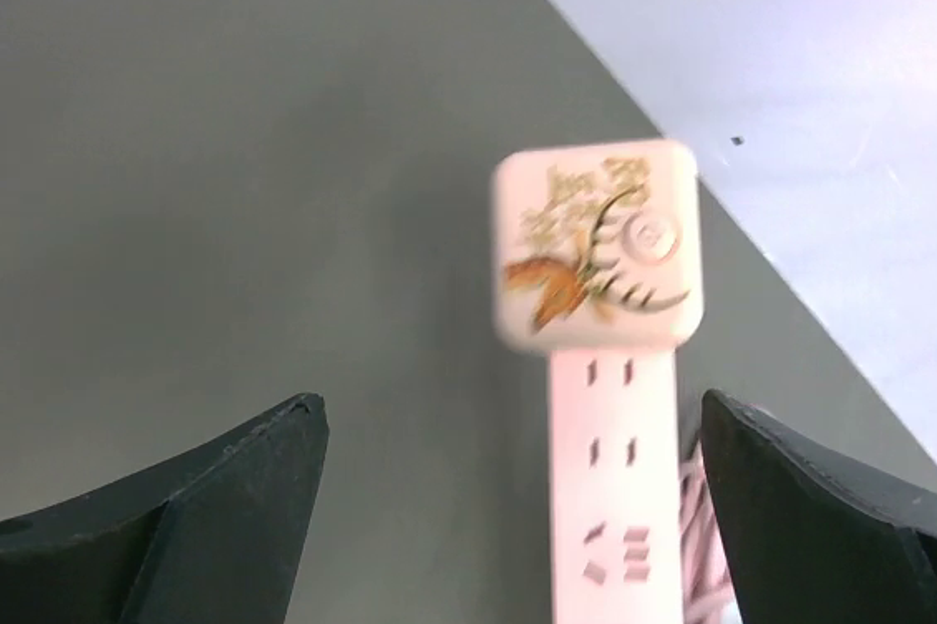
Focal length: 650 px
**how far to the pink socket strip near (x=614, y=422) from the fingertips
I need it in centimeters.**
About 8.4 cm

